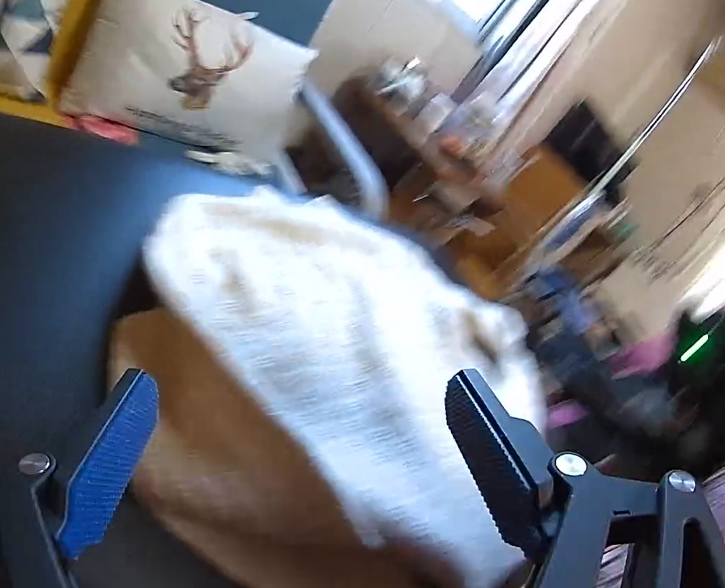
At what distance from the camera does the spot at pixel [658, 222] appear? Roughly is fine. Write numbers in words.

Two hundred forty-two centimetres.

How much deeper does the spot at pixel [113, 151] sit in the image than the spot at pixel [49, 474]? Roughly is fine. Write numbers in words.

Thirty-four centimetres.

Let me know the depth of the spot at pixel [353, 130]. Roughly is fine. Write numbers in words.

One hundred forty-nine centimetres.

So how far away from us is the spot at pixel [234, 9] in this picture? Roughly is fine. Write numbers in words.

Seventy-nine centimetres.

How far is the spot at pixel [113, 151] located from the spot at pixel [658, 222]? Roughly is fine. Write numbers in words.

Three hundred six centimetres.

